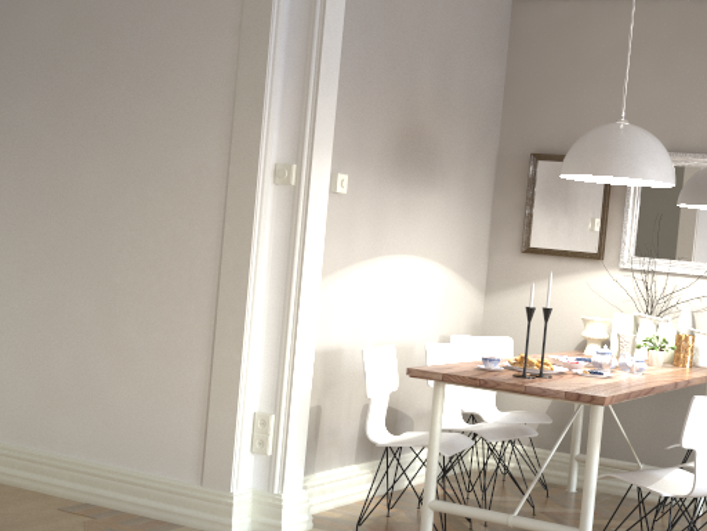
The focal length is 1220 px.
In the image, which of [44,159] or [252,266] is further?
[44,159]

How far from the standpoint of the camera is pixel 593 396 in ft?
14.9

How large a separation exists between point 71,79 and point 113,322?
43.4 inches

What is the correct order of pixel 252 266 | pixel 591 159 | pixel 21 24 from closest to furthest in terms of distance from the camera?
pixel 252 266 < pixel 591 159 < pixel 21 24

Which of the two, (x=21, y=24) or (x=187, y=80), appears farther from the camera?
(x=21, y=24)

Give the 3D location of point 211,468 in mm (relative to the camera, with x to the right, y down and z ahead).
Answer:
(-580, 835, 5087)

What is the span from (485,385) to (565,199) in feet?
7.26

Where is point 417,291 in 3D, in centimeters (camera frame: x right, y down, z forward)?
(33, 13, 626)

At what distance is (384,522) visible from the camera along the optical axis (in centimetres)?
545

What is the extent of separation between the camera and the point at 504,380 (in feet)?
15.6

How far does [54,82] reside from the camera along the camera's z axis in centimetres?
560

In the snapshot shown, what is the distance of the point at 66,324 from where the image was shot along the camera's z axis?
18.1 feet

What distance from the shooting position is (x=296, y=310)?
5069 millimetres

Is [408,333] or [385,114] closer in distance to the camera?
[385,114]

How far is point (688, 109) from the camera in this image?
637 cm

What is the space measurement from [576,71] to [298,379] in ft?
8.71

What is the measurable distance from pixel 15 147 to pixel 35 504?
1613 millimetres

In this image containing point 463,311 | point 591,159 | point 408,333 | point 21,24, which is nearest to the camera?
point 591,159

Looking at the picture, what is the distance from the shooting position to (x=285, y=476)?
5.08 metres

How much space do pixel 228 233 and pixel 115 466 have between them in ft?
3.82

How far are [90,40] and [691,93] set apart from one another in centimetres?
306

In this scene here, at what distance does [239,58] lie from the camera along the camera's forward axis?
507 cm

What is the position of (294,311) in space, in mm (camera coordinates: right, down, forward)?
(-239, 191, 5069)
